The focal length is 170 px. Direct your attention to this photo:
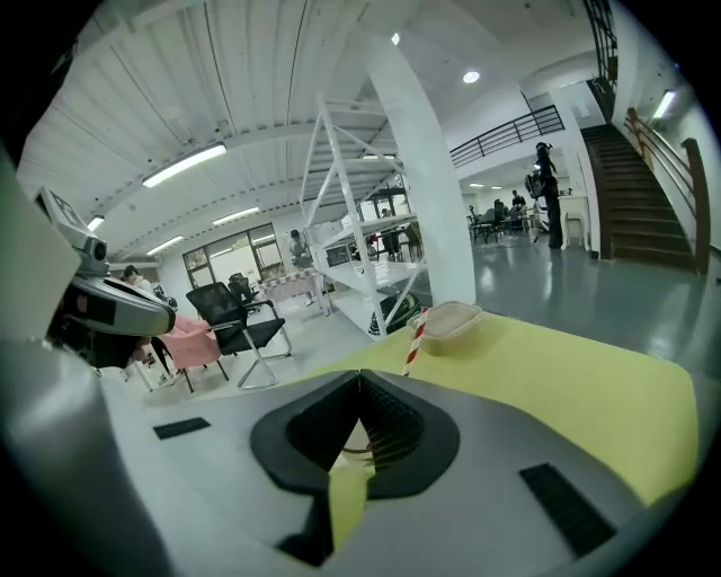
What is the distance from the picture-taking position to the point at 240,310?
1529 millimetres

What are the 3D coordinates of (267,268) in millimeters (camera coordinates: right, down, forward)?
(-2764, -562, 4772)

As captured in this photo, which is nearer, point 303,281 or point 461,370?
point 461,370

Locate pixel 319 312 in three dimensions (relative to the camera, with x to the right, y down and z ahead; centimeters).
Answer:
(-69.1, 44.2, 290.1)

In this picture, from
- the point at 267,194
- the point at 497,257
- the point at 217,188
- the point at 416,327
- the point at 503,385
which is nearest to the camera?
the point at 503,385

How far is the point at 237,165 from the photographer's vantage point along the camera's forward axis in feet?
7.396

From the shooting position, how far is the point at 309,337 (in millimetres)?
2064

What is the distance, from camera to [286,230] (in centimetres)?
471.6

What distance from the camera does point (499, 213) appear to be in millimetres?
3838

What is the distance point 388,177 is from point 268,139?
6.183ft

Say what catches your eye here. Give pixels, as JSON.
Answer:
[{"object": "cup", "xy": [353, 447]}, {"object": "straw", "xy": [415, 342]}]

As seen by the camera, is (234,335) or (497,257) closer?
(234,335)

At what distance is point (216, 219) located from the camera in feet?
10.935

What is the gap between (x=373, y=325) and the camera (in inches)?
53.70

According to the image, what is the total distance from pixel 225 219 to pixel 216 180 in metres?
1.312

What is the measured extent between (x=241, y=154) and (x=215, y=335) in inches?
111.66

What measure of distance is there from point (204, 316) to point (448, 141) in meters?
8.525

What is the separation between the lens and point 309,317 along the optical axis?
2789mm
